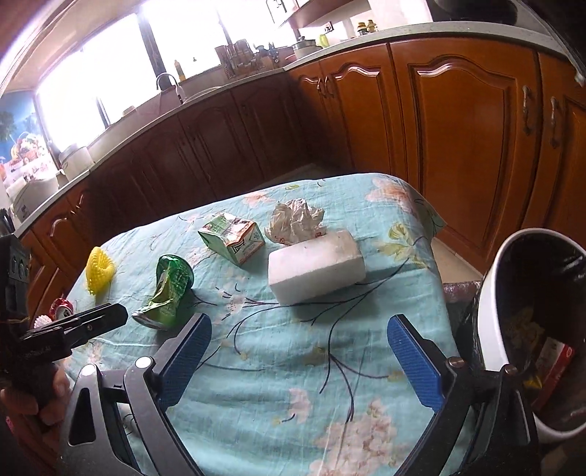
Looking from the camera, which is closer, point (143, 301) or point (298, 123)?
point (143, 301)

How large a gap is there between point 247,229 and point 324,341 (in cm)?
15.3

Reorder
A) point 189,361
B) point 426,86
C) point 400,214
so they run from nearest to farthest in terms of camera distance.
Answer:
point 189,361
point 400,214
point 426,86

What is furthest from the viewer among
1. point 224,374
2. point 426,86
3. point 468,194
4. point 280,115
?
point 280,115

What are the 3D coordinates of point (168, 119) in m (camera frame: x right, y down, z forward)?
(-0.791, -0.812, 1.044)

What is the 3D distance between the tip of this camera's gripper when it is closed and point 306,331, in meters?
0.053

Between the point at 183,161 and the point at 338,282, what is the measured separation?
143.3cm

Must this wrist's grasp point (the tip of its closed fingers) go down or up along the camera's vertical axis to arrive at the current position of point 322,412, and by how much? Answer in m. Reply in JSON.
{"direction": "down", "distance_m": 0.071}

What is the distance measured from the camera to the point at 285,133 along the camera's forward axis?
134.5 cm

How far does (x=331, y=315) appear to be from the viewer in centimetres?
17.8

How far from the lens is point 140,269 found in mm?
338

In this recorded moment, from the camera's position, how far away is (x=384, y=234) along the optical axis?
0.228 m

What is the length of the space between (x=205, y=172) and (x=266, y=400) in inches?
57.74

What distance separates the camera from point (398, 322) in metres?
0.100

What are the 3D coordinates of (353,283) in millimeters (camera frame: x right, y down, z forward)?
(48, 27, 191)

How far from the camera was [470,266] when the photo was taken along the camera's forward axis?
2.080 ft

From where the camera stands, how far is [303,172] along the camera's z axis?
1.451 meters

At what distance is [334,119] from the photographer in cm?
96.8

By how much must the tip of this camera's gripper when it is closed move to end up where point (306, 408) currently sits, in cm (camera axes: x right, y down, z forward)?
(0.5, 7.1, 0.1)

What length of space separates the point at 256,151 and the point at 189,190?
1.694ft

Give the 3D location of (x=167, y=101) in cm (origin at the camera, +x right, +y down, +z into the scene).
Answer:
(-102.7, -119.0, 126.8)

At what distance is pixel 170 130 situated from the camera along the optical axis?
1088mm

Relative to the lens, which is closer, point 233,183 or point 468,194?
point 468,194

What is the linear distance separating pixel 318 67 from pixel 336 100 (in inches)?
7.65

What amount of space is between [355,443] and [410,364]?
0.075 metres

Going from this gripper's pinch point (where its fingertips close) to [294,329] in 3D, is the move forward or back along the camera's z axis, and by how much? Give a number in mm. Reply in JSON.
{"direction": "forward", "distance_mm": 49}

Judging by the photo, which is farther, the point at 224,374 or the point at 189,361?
the point at 224,374
